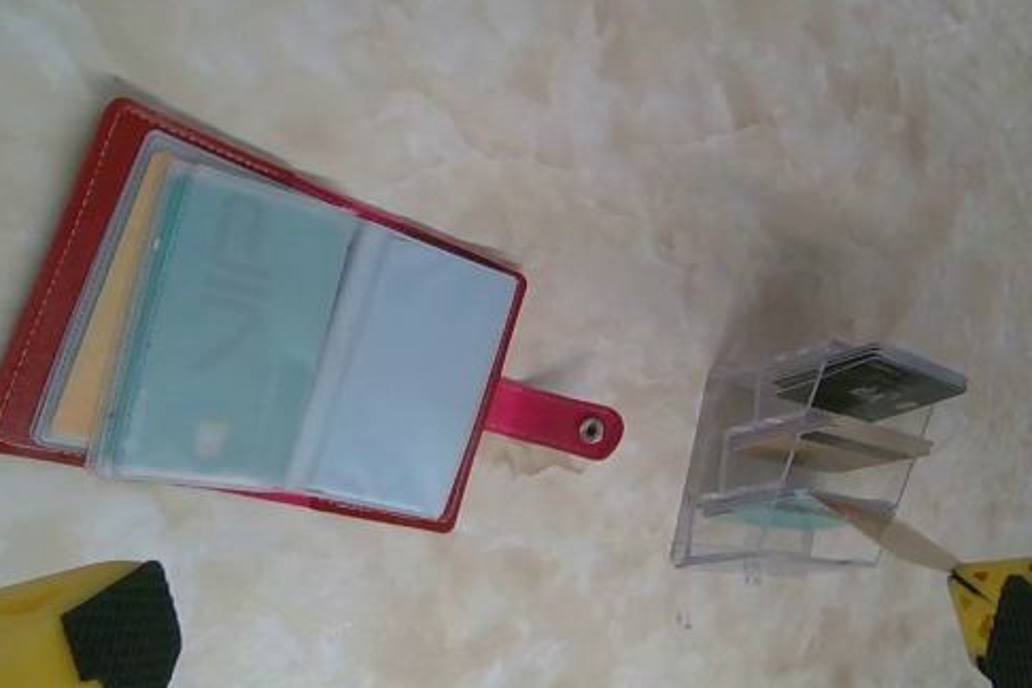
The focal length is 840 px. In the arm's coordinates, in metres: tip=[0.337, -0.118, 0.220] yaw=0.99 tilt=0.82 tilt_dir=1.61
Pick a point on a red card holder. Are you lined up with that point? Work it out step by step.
Red card holder: at (52, 351)
Spot straight below the gripper: (141, 413)
Error right in the picture: about -0.022 m
Error up in the picture: about 0.019 m
Picture right, in the arm's axes = (cos(yaw), sin(yaw)) = (cos(0.99), sin(0.99)) = (0.549, 0.836)
Picture up, in the arm's axes = (-sin(yaw), cos(yaw)) = (-0.836, 0.549)
Move = error right * picture right + error up * picture up = -0.022 * (0.549, 0.836) + 0.019 * (-0.836, 0.549) = (-0.028, -0.008) m
Goal = tip + move = (0.337, -0.118) + (-0.028, -0.008) = (0.309, -0.126) m
Length of the move = sqrt((-0.028)^2 + (-0.008)^2) = 0.029 m
Lined up (within 0.02 m)? 0.029 >= 0.02, so no
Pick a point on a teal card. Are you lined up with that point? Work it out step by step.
Teal card: at (230, 317)
Spot straight below the gripper: (141, 413)
Error right in the picture: about 0.025 m
Error up in the picture: about 0.028 m
Picture right, in the arm's axes = (cos(yaw), sin(yaw)) = (cos(0.99), sin(0.99)) = (0.549, 0.836)
Picture up, in the arm's axes = (-sin(yaw), cos(yaw)) = (-0.836, 0.549)
Move = error right * picture right + error up * picture up = 0.025 * (0.549, 0.836) + 0.028 * (-0.836, 0.549) = (-0.010, 0.036) m
Goal = tip + move = (0.337, -0.118) + (-0.010, 0.036) = (0.327, -0.082) m
Length of the move = sqrt((-0.010)^2 + 0.036^2) = 0.037 m
Lined up (within 0.02 m)? 0.037 >= 0.02, so no
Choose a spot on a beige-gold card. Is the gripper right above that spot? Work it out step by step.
Beige-gold card: at (126, 266)
Spot straight below the gripper: (141, 413)
Error right in the picture: about -0.003 m
Error up in the picture: about 0.043 m
Picture right, in the arm's axes = (cos(yaw), sin(yaw)) = (cos(0.99), sin(0.99)) = (0.549, 0.836)
Picture up, in the arm's axes = (-sin(yaw), cos(yaw)) = (-0.836, 0.549)
Move = error right * picture right + error up * picture up = -0.003 * (0.549, 0.836) + 0.043 * (-0.836, 0.549) = (-0.038, 0.021) m
Goal = tip + move = (0.337, -0.118) + (-0.038, 0.021) = (0.299, -0.097) m
Length of the move = sqrt((-0.038)^2 + 0.021^2) = 0.043 m
Lined up (within 0.02 m)? 0.043 >= 0.02, so no
